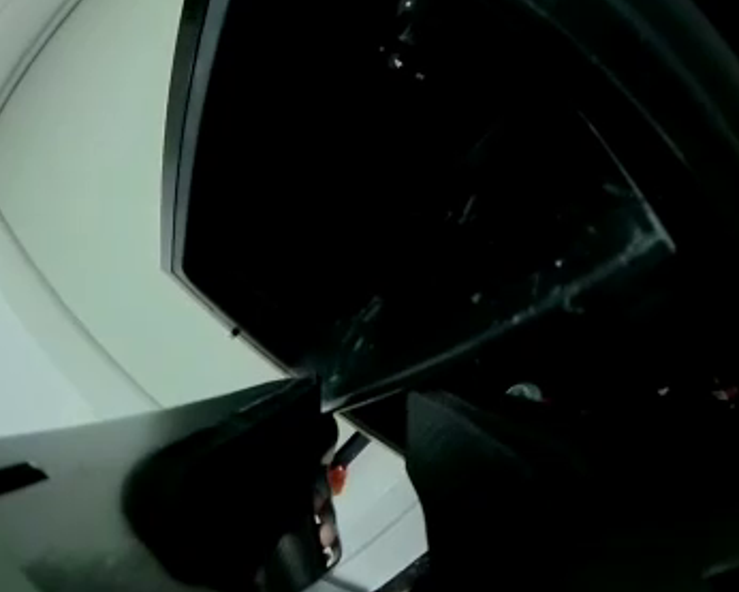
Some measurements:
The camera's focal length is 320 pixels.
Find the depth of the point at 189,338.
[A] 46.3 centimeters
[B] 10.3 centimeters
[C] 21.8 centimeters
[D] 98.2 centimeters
D
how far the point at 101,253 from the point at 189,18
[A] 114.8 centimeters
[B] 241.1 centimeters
A
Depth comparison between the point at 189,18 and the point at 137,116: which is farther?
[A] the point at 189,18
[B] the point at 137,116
B
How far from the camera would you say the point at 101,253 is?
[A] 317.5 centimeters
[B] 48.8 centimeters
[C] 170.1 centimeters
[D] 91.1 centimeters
D
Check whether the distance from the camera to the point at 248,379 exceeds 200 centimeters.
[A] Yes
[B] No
B
